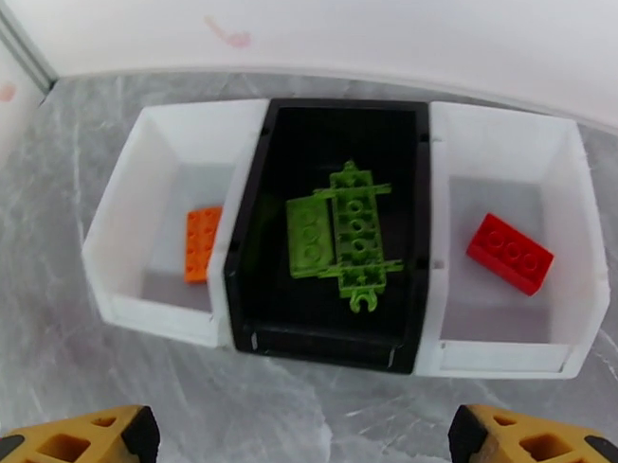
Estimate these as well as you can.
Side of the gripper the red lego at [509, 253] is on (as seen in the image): right
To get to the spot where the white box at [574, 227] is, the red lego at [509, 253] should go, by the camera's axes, 0.036 m to the right, 0.018 m up and 0.038 m back.
